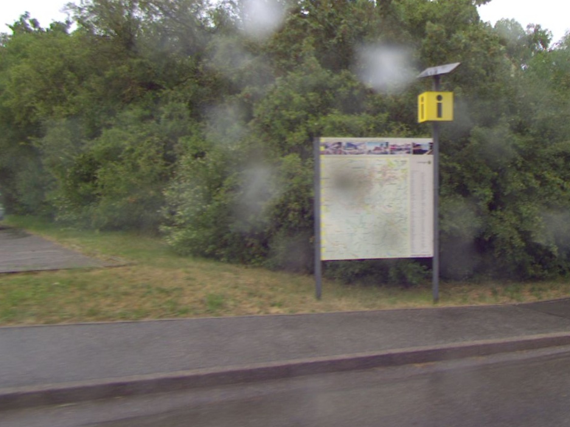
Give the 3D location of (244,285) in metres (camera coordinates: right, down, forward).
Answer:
(-0.48, 0.88, 7.67)

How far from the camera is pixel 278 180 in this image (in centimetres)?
887

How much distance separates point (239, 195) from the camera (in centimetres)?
974

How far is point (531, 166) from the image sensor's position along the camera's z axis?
9280mm

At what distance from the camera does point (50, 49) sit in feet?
56.9

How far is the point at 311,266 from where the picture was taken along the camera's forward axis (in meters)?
9.28

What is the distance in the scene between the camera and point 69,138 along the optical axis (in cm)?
1589

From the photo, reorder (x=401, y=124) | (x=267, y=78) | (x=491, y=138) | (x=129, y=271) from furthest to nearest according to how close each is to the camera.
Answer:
(x=267, y=78)
(x=401, y=124)
(x=491, y=138)
(x=129, y=271)

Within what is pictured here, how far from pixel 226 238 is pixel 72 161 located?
26.6 ft

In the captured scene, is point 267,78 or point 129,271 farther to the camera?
point 267,78

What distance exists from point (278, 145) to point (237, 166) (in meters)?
0.90

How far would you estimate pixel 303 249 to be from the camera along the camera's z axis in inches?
366

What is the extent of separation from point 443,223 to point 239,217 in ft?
10.8

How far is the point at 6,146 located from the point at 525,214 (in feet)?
63.6

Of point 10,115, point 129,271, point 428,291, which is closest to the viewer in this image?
point 129,271

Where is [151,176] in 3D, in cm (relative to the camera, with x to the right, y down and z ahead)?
(-272, -74, 1280)

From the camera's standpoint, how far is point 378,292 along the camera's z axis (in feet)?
27.0

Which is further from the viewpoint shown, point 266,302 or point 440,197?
point 440,197

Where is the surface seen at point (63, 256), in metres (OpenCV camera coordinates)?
(-3.34, 0.62, 9.56)

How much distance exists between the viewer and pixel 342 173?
7622 millimetres

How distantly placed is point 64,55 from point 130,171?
6362mm

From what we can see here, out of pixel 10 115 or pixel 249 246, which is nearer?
pixel 249 246

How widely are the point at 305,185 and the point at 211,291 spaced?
8.00 feet
